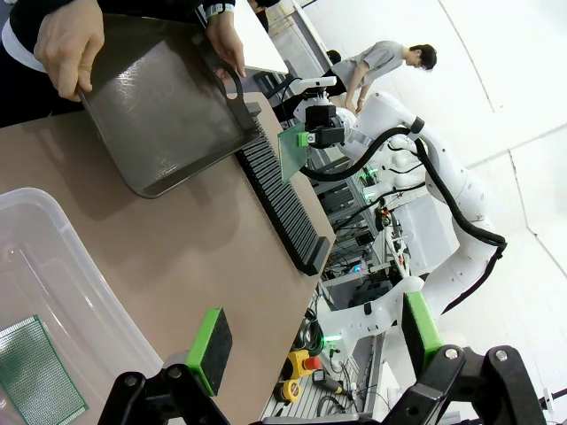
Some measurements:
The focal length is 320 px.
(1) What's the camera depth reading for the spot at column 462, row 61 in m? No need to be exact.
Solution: 3.27m
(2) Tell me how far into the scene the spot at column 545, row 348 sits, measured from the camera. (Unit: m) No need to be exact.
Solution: 2.20m
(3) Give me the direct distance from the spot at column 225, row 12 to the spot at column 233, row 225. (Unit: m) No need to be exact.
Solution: 0.43m
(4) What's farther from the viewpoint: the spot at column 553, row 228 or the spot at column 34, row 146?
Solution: the spot at column 553, row 228
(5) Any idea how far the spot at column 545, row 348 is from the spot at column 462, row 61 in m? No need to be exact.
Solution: 3.44m
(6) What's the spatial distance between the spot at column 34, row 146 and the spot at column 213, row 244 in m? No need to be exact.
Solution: 0.36m
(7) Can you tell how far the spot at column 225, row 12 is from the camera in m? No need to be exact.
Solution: 0.53m
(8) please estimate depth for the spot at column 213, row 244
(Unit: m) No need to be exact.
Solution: 0.59m
